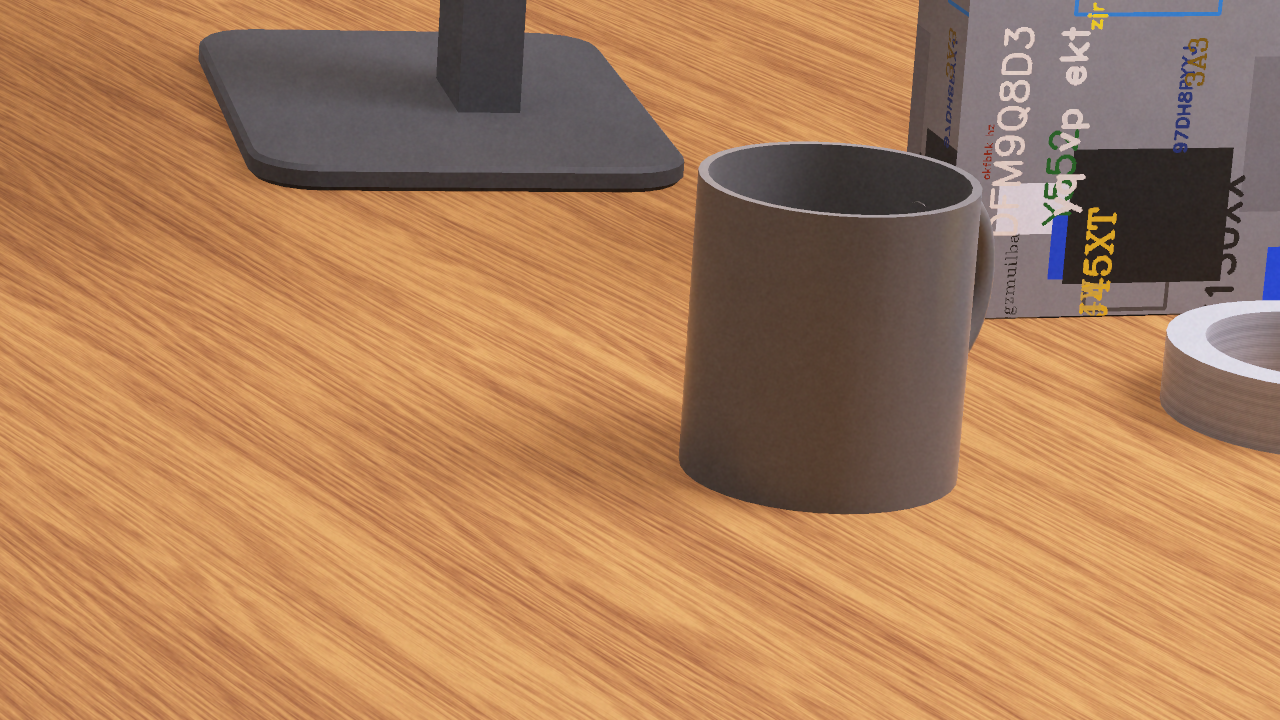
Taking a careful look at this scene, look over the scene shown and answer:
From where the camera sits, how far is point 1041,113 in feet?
5.37

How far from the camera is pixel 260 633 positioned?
1.32 m

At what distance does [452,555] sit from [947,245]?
7.20 inches

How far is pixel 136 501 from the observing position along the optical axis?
1.42 metres

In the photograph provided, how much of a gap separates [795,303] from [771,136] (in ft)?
1.52

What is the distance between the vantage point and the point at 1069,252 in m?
1.66

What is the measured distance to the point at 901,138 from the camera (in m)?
1.90

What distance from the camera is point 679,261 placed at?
170.3 centimetres

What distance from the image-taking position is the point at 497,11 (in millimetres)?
1842

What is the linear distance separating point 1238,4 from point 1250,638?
1.156ft

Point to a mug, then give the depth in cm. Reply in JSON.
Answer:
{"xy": [832, 325], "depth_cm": 142.6}

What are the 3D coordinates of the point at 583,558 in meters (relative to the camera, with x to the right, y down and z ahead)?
(-0.017, 0.059, 1.392)

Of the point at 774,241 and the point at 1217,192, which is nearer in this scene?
the point at 774,241

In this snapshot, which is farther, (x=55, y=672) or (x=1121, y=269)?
(x=1121, y=269)

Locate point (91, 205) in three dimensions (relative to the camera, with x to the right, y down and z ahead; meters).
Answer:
(-0.203, -0.057, 1.726)

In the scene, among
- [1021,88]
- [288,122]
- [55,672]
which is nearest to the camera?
[55,672]

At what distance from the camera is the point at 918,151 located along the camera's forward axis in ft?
5.49
